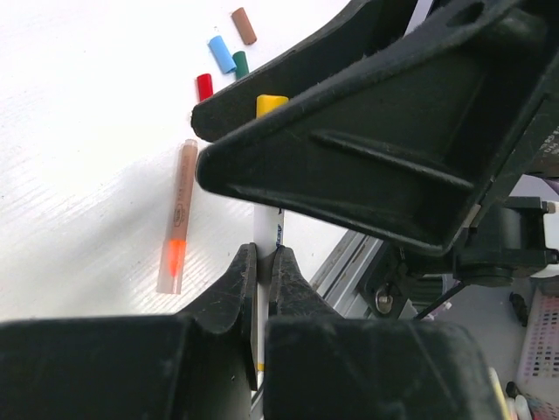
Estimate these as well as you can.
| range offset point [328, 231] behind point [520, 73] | 0.266 m |
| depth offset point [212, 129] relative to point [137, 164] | -0.109 m |
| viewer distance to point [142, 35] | 0.261 m |
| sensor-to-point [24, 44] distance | 0.213 m |
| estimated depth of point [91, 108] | 0.231 m |
